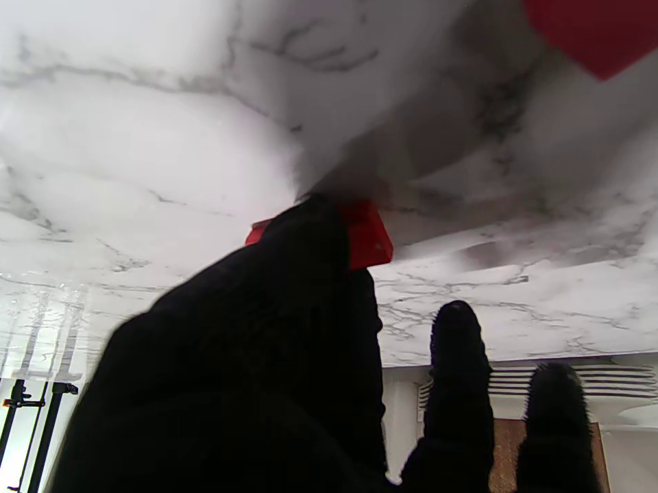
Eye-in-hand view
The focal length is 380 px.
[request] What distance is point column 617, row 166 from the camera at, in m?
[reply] 0.087
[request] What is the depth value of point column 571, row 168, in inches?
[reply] 3.5
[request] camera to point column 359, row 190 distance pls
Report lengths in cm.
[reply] 10.1
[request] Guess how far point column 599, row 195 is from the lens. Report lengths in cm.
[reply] 9.9
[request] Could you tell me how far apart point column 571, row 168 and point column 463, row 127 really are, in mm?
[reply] 34
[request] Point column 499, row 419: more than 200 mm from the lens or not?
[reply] Yes
